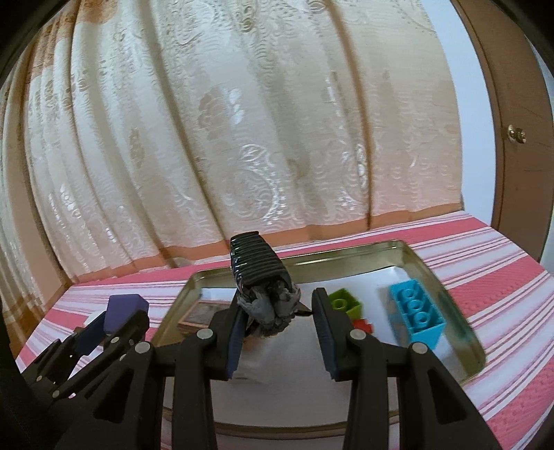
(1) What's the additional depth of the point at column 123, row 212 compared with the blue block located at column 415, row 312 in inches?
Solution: 7.9 inches.
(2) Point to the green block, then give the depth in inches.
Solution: column 344, row 303, 7.2 inches
